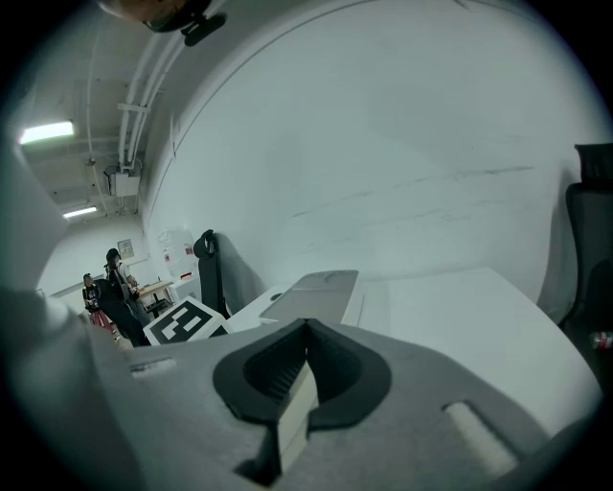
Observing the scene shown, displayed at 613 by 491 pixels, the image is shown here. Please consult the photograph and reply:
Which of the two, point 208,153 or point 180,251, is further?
point 180,251

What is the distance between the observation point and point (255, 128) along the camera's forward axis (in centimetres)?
57.6

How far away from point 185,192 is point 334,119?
1339mm

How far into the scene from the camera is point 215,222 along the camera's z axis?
0.880 meters

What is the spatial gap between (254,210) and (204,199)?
1.761 feet

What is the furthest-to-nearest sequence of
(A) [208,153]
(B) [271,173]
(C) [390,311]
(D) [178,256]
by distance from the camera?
(D) [178,256]
(A) [208,153]
(B) [271,173]
(C) [390,311]

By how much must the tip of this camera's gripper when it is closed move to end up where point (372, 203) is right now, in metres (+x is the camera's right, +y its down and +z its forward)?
(0.224, -0.197, 0.348)

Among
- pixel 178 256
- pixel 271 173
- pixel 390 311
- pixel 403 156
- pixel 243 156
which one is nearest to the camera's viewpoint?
pixel 390 311

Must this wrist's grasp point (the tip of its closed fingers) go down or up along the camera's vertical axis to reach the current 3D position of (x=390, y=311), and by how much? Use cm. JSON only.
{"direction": "down", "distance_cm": 11.4}

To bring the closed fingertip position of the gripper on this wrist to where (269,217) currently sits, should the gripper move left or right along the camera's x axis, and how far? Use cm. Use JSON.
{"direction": "left", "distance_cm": 17.1}

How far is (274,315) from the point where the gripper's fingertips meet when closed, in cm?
23.2

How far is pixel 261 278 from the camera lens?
78.8 centimetres

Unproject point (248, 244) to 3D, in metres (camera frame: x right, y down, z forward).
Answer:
(-0.328, -0.012, 0.768)

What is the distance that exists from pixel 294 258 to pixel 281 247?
0.083 meters

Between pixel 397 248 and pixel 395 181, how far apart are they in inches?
8.81

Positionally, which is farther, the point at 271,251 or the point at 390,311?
the point at 271,251

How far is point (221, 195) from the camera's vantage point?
78.4cm

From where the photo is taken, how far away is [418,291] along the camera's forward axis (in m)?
0.353

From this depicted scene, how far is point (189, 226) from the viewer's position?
1.106 metres

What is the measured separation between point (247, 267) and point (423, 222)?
873 millimetres

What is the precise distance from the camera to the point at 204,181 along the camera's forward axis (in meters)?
0.848

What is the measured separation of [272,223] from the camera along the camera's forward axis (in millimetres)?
659

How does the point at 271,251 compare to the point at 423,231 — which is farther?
the point at 271,251

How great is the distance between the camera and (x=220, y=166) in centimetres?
73.8

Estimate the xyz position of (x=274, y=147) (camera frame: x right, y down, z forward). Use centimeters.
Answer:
(-14.7, -43.8, 55.8)

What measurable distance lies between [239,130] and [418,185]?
2.859ft

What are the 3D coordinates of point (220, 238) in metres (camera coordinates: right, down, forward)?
(-0.582, -0.054, 0.883)
